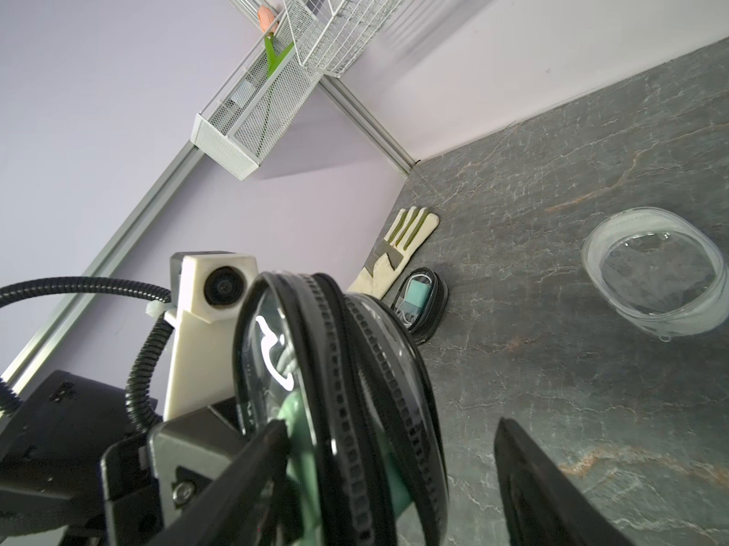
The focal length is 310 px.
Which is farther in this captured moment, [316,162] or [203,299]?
[316,162]

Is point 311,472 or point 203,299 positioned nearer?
point 311,472

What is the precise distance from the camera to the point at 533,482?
69mm

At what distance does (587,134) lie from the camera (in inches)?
14.81

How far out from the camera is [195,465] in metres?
0.121

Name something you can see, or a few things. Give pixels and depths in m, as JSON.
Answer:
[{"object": "white-rimmed translucent oval case", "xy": [689, 321], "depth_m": 0.196}]

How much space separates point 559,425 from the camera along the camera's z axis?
9.87 inches

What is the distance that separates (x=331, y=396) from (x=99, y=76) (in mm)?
692

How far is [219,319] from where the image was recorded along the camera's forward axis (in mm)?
141

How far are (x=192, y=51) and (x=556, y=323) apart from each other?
72.8 cm

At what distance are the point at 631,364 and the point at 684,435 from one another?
0.171 feet

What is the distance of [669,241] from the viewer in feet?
0.809

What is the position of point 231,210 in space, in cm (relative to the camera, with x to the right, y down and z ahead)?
(-25.5, -11.4, 61.8)

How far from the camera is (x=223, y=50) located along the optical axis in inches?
24.06

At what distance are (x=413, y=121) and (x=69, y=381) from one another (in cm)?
68.6

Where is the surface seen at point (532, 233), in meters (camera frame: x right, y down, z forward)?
(0.214, -0.047, 0.369)

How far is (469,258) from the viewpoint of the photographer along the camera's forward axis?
438mm

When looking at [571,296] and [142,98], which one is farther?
[142,98]
